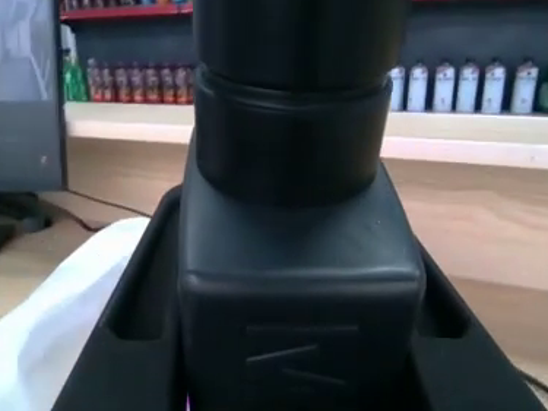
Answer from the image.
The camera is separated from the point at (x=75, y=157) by 2.2 feet.
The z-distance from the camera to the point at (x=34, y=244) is 2.1 feet.
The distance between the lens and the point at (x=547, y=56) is 6.0 feet.
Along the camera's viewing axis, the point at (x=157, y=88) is 6.6 feet out.
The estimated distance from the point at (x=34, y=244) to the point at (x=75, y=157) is 0.4 feet.
